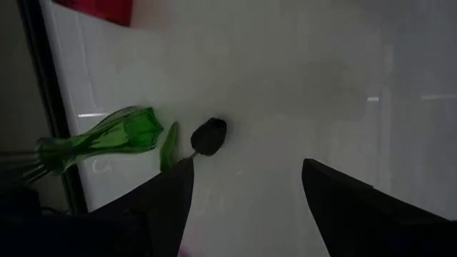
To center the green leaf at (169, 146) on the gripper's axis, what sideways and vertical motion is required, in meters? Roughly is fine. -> left 0.09; down 0.07
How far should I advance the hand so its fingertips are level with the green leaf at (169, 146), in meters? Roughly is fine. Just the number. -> 0.18
